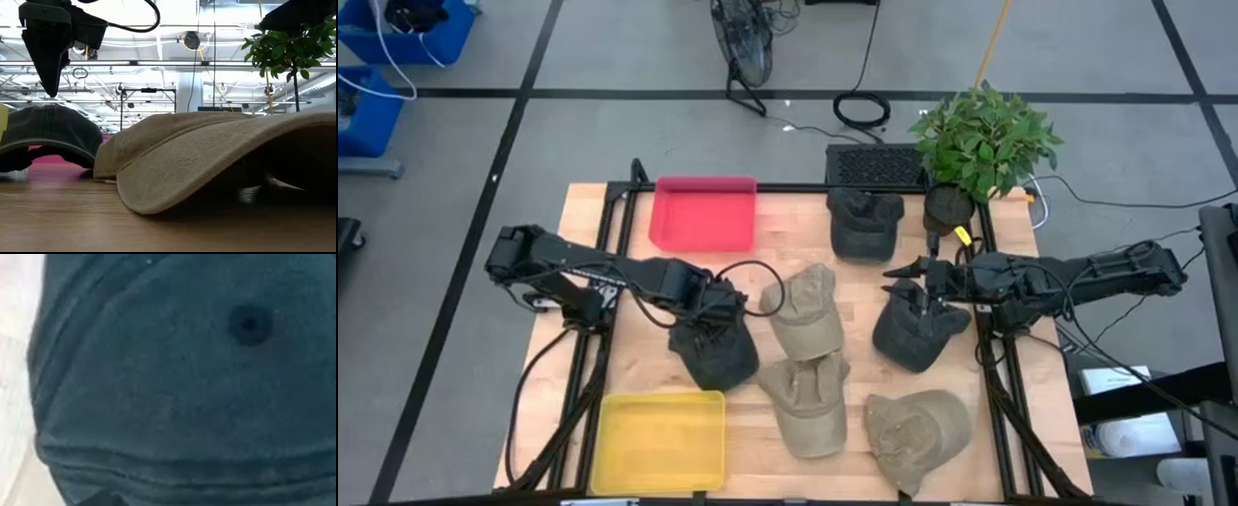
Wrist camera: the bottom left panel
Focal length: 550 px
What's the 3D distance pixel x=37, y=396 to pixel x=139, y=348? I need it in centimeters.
3.0cm.
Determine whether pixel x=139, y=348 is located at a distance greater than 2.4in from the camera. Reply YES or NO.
YES.
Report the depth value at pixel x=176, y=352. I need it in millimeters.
125mm.
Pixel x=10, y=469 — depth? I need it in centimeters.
24.2cm.
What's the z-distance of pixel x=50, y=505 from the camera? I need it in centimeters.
24.3cm.
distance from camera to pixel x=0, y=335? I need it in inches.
9.1in.
